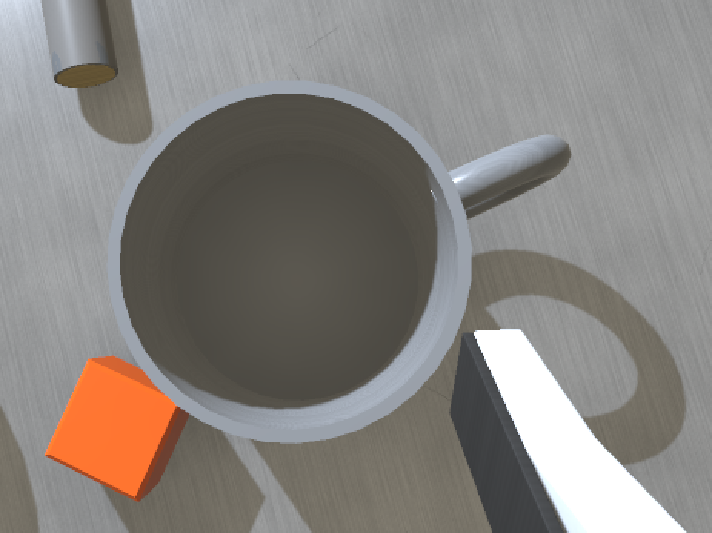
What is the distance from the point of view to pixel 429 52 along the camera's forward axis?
0.264m

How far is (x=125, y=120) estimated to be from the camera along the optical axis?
25.8 centimetres

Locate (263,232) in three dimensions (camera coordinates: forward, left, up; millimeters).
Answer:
(253, 30, 11)

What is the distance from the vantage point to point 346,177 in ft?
0.839

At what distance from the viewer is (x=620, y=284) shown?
0.855 ft

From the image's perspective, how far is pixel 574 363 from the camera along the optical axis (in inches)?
10.16

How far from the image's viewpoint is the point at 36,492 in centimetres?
24.7

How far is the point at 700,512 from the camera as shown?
25.6 centimetres

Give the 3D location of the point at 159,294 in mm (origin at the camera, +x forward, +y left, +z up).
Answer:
(219, 55, -8)

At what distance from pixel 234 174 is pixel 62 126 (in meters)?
0.063

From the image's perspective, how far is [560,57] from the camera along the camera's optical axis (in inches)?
10.46
